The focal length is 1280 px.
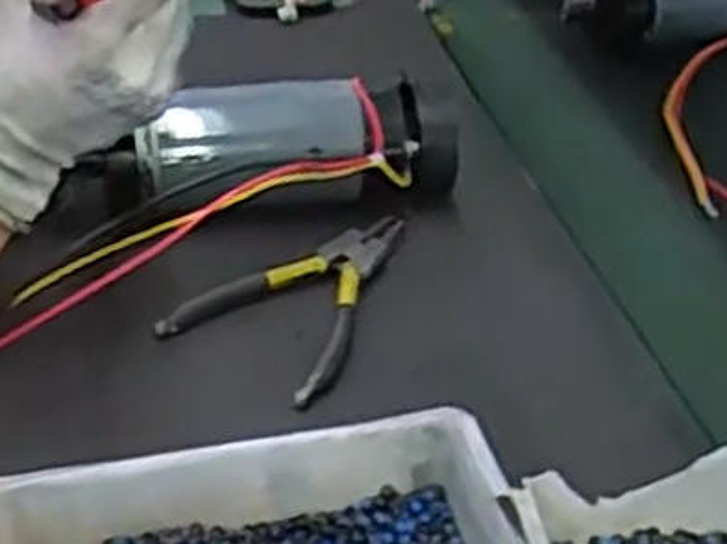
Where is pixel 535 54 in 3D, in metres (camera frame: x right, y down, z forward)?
(0.132, -0.169, 1.004)

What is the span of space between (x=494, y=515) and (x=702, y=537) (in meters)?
0.101

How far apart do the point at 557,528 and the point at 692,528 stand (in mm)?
58

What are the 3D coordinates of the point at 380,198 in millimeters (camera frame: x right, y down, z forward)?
(9, -43, 748)

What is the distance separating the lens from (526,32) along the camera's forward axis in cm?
102.7

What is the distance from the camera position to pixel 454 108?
0.756 metres

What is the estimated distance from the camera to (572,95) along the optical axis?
0.955m

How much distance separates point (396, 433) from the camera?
21.18 inches

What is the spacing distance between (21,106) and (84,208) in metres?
0.196

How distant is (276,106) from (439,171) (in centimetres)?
10.3

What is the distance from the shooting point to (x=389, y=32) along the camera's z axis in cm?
102.9

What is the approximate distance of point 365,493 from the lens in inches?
21.40

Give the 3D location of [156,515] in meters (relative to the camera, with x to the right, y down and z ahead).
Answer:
(-0.085, 0.100, 0.522)

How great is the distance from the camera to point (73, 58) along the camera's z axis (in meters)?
0.539

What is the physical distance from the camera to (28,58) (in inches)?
21.55

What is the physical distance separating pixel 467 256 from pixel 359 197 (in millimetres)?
78

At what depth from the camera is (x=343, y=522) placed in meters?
0.538
